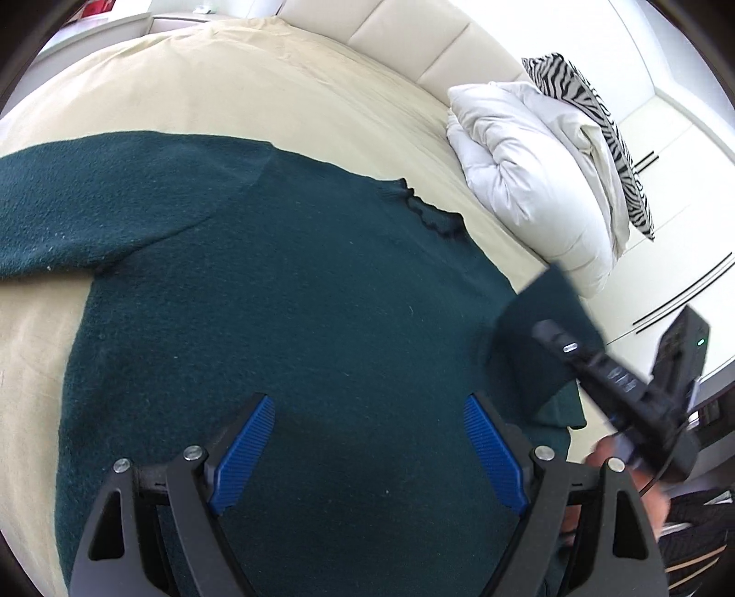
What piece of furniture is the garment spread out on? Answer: A bed
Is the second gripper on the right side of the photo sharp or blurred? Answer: Partly blurred
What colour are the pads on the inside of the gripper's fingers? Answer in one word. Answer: Blue
Please report the distance between the lens and the beige bed sheet at pixel column 257, row 92. Round it. Answer: It's about 25 centimeters away.
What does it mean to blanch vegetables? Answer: Boil briefly, then cool in iced water
How far is it from the spot at pixel column 528, row 169 over to the beige bed sheet at pixel column 257, row 92? Round it. Answer: Approximately 47 centimeters.
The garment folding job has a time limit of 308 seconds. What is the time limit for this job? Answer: The time limit is 308 seconds.
What's the distance to the point at column 292, row 146 from the camera position? Round it. Answer: I'd say 23 centimeters.
